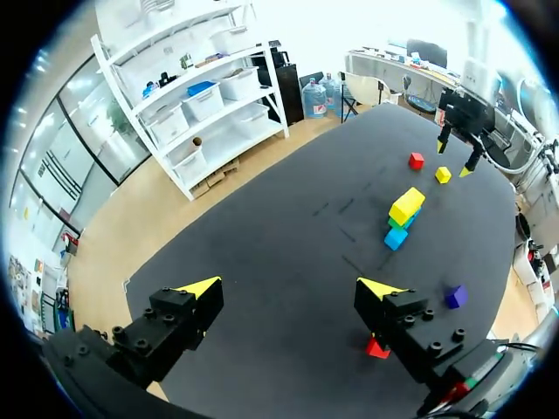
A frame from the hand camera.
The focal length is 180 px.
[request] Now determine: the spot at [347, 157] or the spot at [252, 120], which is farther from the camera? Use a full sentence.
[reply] Measured from the camera, the farther of the spot at [347, 157] and the spot at [252, 120] is the spot at [252, 120].
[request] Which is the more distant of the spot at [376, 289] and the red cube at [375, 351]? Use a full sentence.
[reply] Of the spot at [376, 289] and the red cube at [375, 351], the more distant from the viewpoint is the red cube at [375, 351].
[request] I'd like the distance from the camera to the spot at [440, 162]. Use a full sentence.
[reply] By my estimate, the spot at [440, 162] is 38.5cm from the camera.
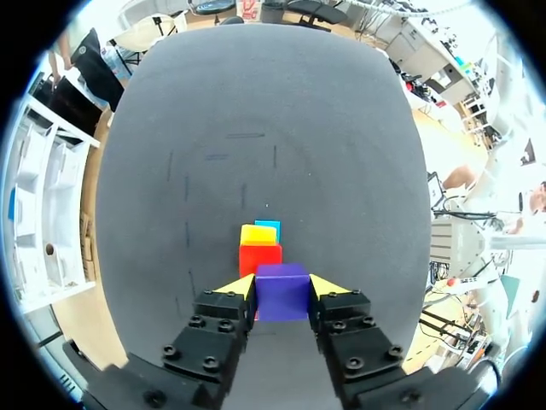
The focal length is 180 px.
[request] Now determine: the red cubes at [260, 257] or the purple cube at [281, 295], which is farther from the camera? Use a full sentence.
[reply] Measured from the camera, the farther of the red cubes at [260, 257] and the purple cube at [281, 295] is the red cubes.
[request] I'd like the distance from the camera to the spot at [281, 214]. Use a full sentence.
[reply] By my estimate, the spot at [281, 214] is 24.7cm from the camera.
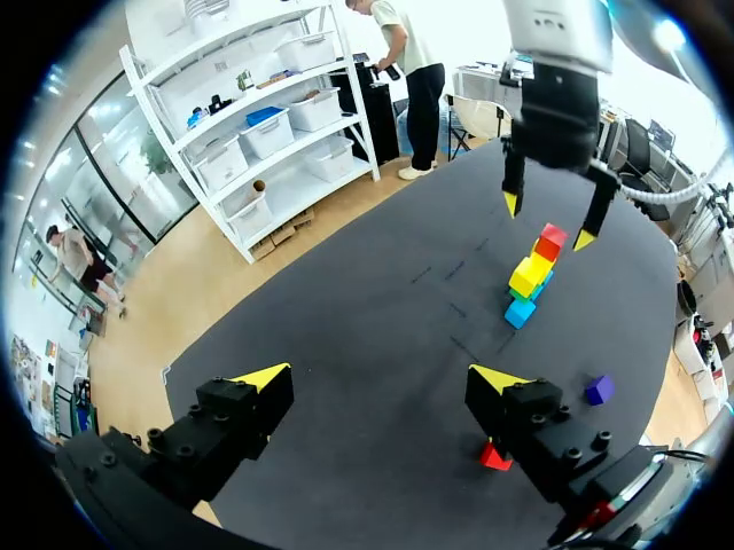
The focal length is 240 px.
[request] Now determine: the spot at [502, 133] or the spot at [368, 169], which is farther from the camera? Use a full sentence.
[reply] Measured from the camera, the farther of the spot at [502, 133] and the spot at [368, 169] is the spot at [368, 169].
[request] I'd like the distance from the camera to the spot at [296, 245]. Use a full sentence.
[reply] By my estimate, the spot at [296, 245] is 149.1cm from the camera.
